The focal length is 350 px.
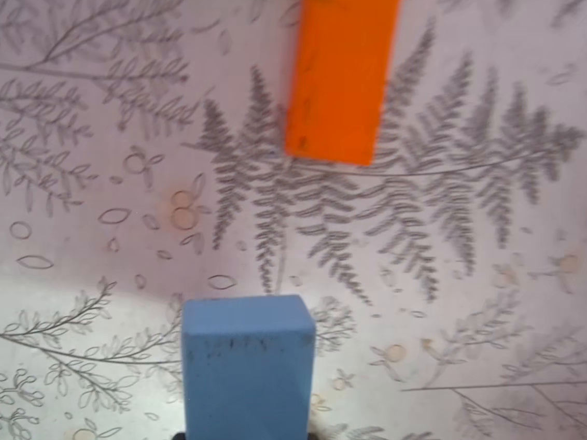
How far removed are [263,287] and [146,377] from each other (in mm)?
56

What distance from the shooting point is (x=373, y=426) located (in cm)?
15.6

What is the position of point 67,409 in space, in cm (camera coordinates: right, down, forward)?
(-8.6, 6.8, 11.8)

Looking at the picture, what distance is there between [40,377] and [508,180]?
19.6 centimetres

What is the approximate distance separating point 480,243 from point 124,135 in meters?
0.14

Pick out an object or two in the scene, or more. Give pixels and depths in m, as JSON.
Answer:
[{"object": "blue block", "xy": [249, 400], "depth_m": 0.073}, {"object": "orange block", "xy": [345, 44], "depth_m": 0.114}]

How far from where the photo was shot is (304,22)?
11.6cm

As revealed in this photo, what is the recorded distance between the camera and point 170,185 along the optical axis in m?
0.12

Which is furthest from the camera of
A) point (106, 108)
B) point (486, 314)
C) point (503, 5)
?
point (486, 314)

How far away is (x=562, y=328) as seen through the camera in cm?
17.5

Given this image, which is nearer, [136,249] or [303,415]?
[303,415]

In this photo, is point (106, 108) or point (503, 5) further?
point (503, 5)

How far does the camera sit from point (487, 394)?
170 millimetres

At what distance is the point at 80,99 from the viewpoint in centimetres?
10.6

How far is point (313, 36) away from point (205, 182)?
0.06m

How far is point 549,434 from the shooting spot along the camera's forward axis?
7.27 inches

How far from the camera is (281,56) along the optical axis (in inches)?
4.81

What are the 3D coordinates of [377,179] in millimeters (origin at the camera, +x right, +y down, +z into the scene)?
(30, -14, 138)
